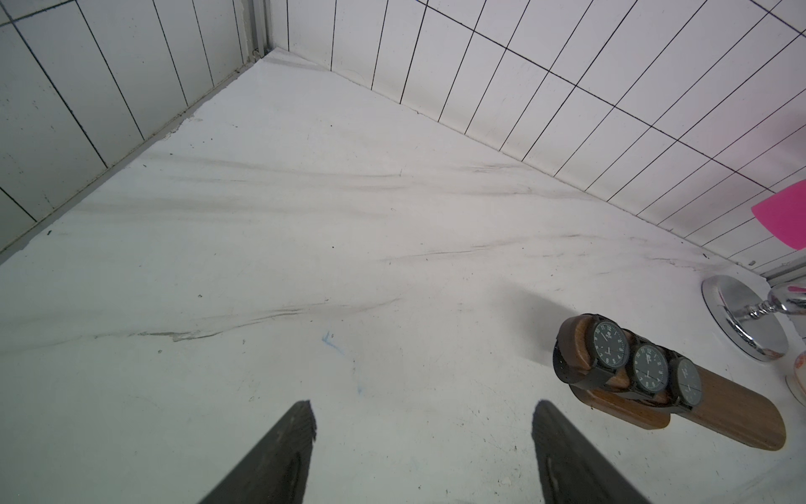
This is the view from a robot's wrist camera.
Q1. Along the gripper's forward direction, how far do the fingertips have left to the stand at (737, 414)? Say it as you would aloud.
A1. eleven centimetres

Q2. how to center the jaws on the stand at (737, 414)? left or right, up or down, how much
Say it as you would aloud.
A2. thirty-one centimetres right, then sixteen centimetres down

